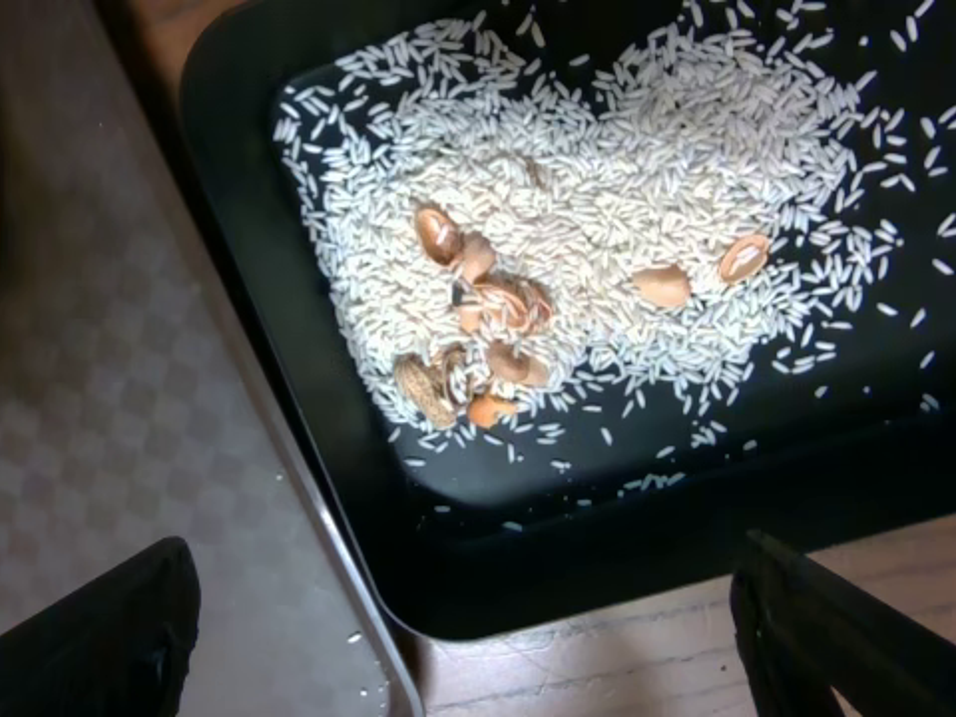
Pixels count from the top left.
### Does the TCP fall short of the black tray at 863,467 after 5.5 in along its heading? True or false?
False

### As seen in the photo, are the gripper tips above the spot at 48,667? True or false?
True

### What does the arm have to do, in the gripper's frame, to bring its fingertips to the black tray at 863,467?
Right 0.132 m / down 0.047 m / forward 0.102 m

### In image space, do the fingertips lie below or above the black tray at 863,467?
Below

